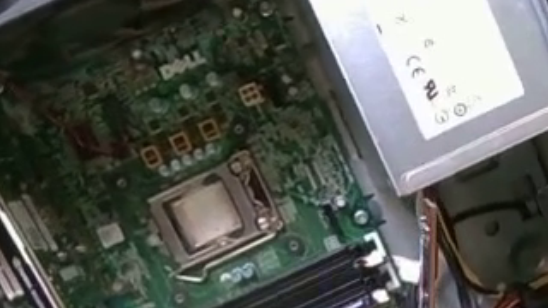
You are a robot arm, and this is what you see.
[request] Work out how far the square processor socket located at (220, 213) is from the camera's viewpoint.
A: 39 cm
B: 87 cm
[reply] A
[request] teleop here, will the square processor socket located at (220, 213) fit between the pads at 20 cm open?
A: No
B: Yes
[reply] B
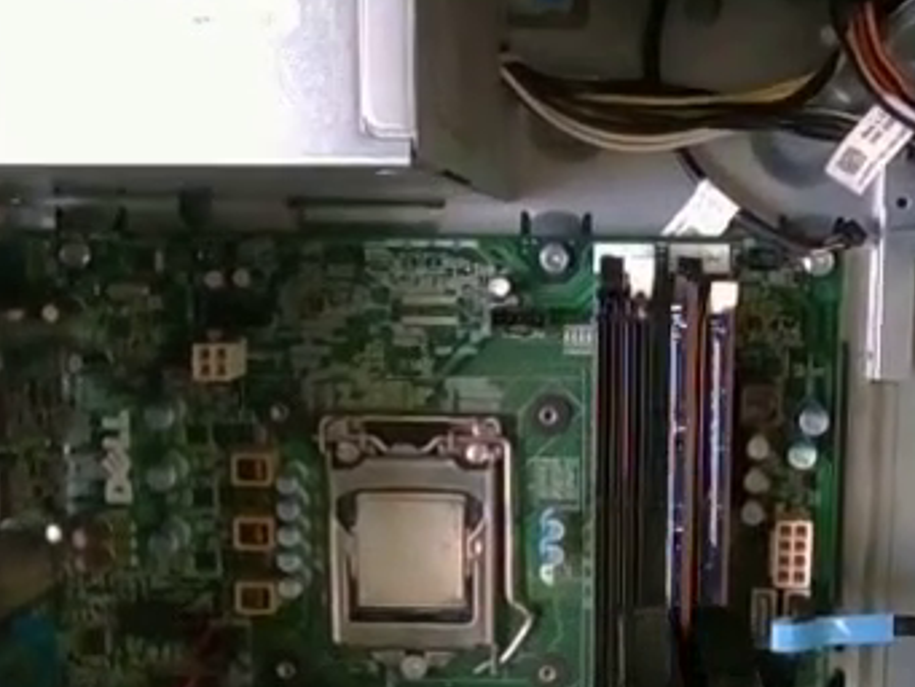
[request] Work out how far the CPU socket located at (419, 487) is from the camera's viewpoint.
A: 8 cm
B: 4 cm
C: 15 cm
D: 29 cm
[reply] D
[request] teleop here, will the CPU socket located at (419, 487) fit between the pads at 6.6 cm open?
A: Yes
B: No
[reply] A
